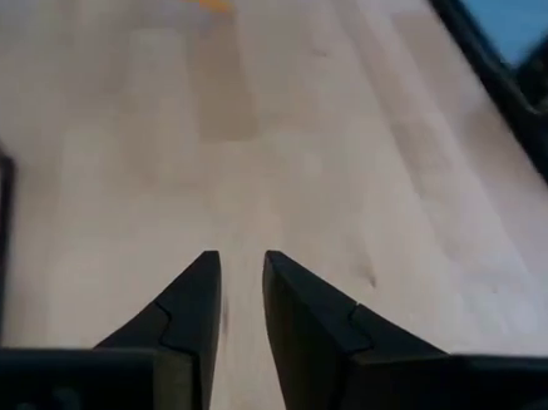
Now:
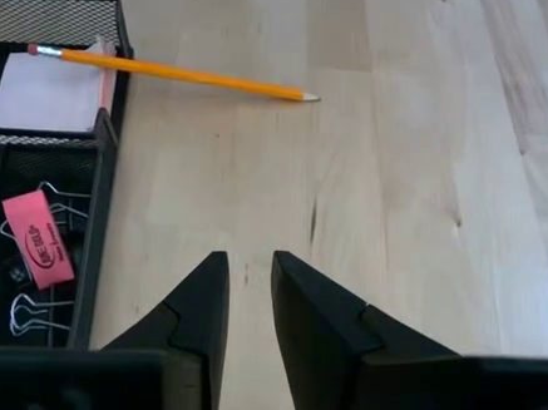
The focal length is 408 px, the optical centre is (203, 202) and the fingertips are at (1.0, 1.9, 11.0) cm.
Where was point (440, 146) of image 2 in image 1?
[340, 202]
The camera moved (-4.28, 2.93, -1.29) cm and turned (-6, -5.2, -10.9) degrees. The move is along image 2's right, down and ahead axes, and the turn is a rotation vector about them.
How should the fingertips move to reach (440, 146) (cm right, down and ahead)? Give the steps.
In image 1: (340, 202)
Lens distortion: small
Without the rotation = (340, 202) rotated by (6, 5.2, 10.9) degrees = (384, 189)
Shift in x = 384 - 440 = -56 px
Pixels from centre = 384 - 203 = 181 px
Depth = (focal length × move right - pixels from centre × move ahead) / shift = (408 × (-4.28) - 181 × (-1.29)) / (-56) = (-1746.24 - (-233.49)) / (-56) = -1512.75 / (-56) = 27.0 cm
Right of the camera ≈ 15.9 cm
Down from the camera ≈ -3.8 cm
From the fingertips = (right, down, depth) - fingertips = (15.9, -3.8, 27.0) - (1.0, 1.9, 11.0) = (14.9, -5.7, 16.0) cm
Between the fingers? no
